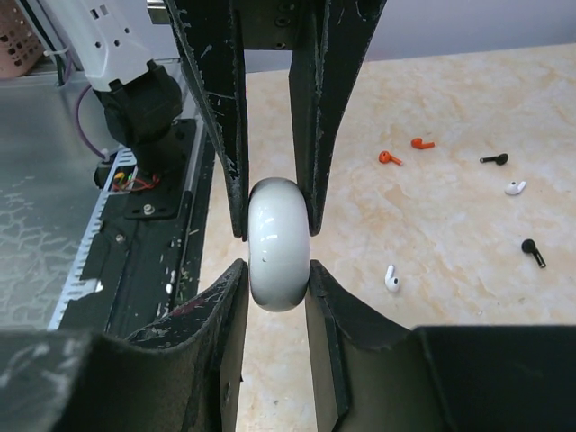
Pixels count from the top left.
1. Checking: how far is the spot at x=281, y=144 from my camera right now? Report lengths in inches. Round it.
21 inches
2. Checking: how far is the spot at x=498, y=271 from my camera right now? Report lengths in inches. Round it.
15 inches
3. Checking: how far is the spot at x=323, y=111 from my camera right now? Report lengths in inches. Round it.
4 inches
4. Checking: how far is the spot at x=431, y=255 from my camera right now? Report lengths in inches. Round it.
15 inches
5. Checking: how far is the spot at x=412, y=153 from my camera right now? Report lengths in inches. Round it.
19 inches
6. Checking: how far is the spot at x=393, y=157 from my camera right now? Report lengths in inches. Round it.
19 inches
